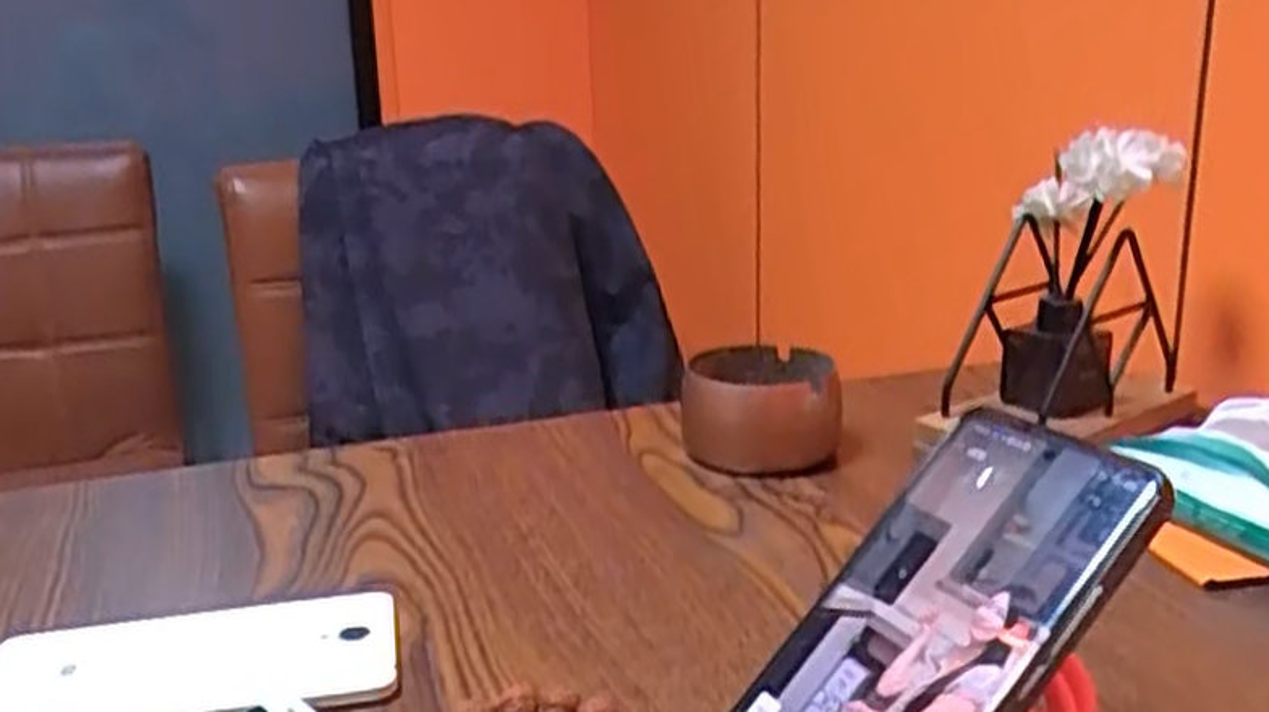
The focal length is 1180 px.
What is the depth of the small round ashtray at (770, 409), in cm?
66.0
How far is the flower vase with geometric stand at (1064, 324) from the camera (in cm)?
64.6
